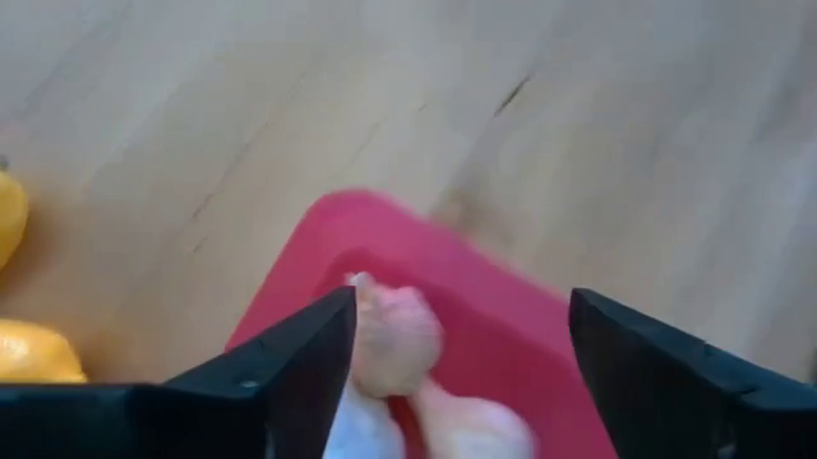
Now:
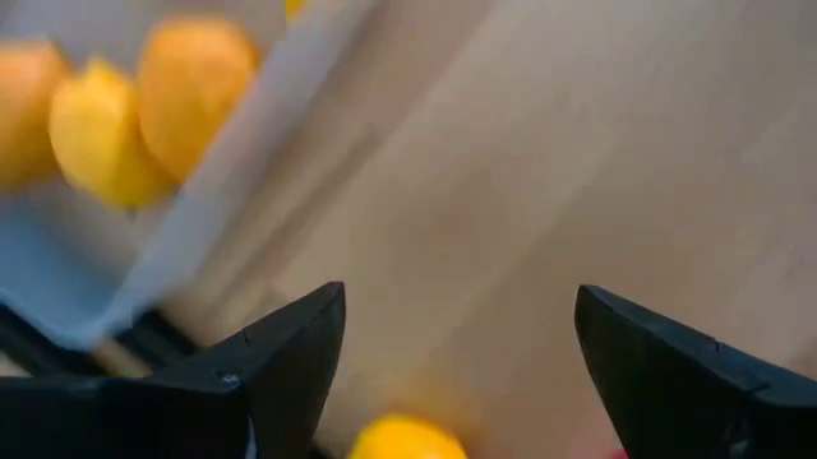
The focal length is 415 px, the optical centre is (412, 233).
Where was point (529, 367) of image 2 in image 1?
[178, 227]
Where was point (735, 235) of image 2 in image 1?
[379, 67]
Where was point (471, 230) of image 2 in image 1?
[93, 75]
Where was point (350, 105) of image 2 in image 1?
out of view
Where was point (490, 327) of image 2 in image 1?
[125, 183]
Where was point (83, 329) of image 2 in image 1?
out of view
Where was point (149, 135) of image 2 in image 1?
out of view
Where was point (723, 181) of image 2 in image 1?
[356, 19]
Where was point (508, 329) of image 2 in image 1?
[148, 184]
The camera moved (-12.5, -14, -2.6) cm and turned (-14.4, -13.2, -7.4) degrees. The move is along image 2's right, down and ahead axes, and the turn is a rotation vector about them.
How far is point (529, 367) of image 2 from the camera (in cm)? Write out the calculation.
In image 1: (178, 227)
Lens distortion: small
With the camera's turn undone = (178, 227) rotated by (14.4, 13.2, 7.4) degrees = (294, 102)
Disparity in y = 102 - 367 = -265 px
Pixels from centre = 102 - 233 = -131 px
Depth = (focal length · move down - pixels from centre · move ahead) / disparity = (415 · (-14) - (-131) · (-2.6)) / (-265) = (-5810 - 340.6) / (-265) = -6150.6 / (-265) = 23.2 cm
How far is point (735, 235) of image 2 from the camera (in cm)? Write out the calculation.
In image 1: (379, 67)
Lens distortion: small
With the camera's turn undone = (379, 67) rotated by (14.4, 13.2, 7.4) degrees = (511, -72)
Disparity in y = -72 - 235 = -307 px
Pixels from centre = -72 - 233 = -305 px
Depth = (focal length · move down - pixels from centre · move ahead) / disparity = (415 · (-14) - (-305) · (-2.6)) / (-307) = (-5810 - 793) / (-307) = -6603 / (-307) = 21.5 cm
